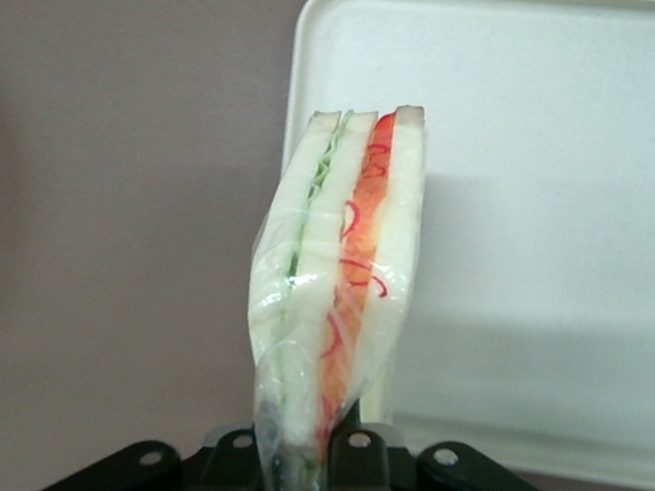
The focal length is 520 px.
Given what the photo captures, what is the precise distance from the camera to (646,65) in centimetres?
27.1

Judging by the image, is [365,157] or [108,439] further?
[108,439]

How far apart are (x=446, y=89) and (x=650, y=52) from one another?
0.112 meters

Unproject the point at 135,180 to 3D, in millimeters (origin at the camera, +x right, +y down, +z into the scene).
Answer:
(-119, -41, 325)

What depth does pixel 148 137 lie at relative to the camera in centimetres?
32.2

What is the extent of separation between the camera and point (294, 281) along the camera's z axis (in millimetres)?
129

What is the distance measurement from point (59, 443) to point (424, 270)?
0.261 m

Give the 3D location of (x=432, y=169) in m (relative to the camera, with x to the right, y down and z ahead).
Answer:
(0.060, -0.044, 0.293)

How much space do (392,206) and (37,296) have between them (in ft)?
0.943

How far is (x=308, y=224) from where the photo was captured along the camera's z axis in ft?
0.461

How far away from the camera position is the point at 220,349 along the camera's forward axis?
32.4 cm

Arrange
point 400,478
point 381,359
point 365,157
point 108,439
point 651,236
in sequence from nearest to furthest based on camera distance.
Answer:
point 400,478
point 381,359
point 365,157
point 651,236
point 108,439

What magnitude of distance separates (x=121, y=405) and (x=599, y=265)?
0.303 meters

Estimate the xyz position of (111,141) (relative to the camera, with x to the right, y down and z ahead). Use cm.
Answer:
(-13.4, -6.5, 32.6)

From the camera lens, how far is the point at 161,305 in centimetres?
32.8

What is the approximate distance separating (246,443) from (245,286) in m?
0.204

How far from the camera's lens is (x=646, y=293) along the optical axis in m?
0.279

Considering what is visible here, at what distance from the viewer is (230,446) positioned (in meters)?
0.117

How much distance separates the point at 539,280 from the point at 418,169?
17.0 cm

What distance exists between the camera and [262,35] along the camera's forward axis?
1.006 feet

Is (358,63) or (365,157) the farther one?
(358,63)

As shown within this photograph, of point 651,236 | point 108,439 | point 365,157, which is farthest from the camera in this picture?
point 108,439

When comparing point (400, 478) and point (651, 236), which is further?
point (651, 236)
